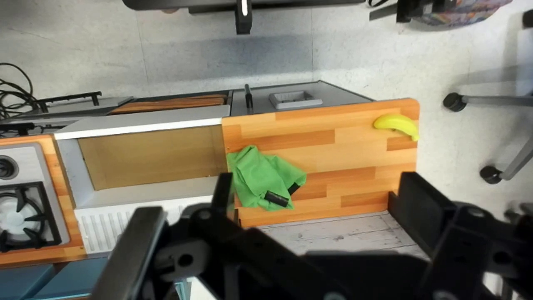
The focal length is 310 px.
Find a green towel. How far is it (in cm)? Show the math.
Position in the image: (263, 173)
Opposite edges: (229, 167), (289, 193)
Apparent size = √((289 − 229)² + (193 − 167)²) = 65 px
Actual size ≈ 13.2 cm
Depth = focal length × actual size ÷ apparent size = 310 × 13.2 ÷ 65 = 63.0 cm
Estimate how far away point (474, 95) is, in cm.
111.1
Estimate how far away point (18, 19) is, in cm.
103.7
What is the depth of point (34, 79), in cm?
109.9
